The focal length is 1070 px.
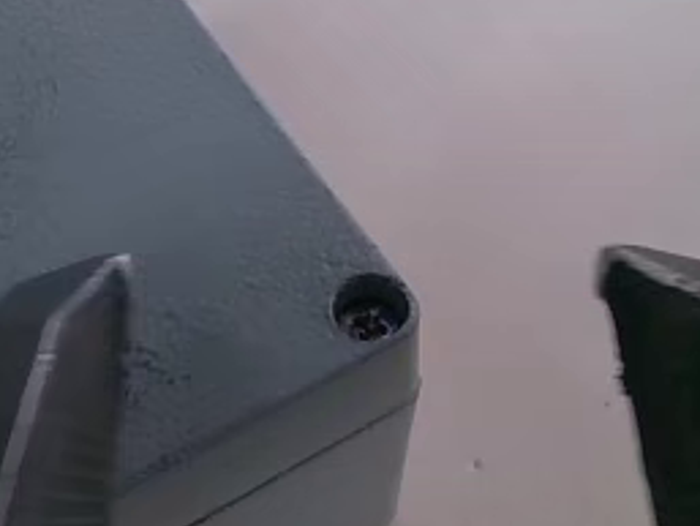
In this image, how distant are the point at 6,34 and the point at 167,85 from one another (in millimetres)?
23

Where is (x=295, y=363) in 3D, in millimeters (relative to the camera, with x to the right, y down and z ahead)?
(-5, 10, 103)

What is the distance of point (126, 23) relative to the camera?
0.427ft

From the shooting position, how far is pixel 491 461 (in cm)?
15.2

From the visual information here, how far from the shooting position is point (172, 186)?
0.116 meters

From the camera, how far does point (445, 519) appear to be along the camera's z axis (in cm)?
14.9

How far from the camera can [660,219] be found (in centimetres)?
17.7

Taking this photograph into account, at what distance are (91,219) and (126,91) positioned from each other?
0.061ft

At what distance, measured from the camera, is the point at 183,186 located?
0.379 feet

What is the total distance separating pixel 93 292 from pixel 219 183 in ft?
0.069

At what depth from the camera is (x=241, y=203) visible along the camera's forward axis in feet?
0.375

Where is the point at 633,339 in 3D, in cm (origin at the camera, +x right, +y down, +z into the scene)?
(2.8, 0.8, 10.9)

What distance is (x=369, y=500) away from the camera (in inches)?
5.30

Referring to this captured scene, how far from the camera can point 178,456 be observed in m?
0.097

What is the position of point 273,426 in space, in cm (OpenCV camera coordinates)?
(-0.7, 1.6, 10.3)
